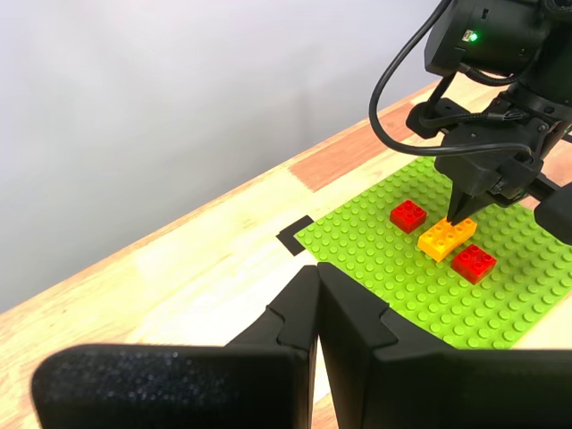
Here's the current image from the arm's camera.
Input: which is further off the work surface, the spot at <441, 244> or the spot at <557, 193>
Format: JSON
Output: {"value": "spot at <557, 193>"}
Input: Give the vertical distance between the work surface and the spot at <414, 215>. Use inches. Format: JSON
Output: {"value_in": 0.8}
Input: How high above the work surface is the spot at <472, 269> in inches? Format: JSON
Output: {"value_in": 0.8}
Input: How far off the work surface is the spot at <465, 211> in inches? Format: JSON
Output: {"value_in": 3.0}
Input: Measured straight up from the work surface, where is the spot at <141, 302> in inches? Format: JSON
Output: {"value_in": 0.0}
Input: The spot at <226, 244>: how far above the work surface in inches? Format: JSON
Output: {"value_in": 0.0}
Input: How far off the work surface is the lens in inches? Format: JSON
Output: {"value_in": 14.4}
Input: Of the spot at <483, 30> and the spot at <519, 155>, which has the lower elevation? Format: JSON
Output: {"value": "spot at <519, 155>"}
